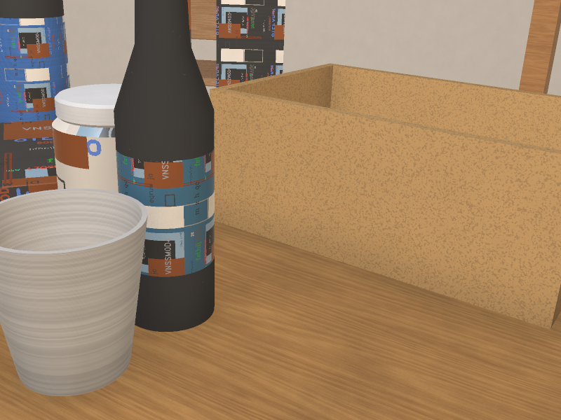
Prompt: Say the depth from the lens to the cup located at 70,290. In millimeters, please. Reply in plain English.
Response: 317 millimetres or so.

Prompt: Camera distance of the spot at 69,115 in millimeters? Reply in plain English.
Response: Around 417 millimetres.

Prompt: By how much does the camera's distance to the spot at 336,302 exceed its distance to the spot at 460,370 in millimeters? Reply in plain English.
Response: 71 millimetres more distance.

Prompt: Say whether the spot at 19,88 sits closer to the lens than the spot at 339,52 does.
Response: Yep.

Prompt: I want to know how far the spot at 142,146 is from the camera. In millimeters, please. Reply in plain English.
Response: 368 millimetres or so.

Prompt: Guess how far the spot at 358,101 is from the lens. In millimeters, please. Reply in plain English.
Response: I'd say 681 millimetres.

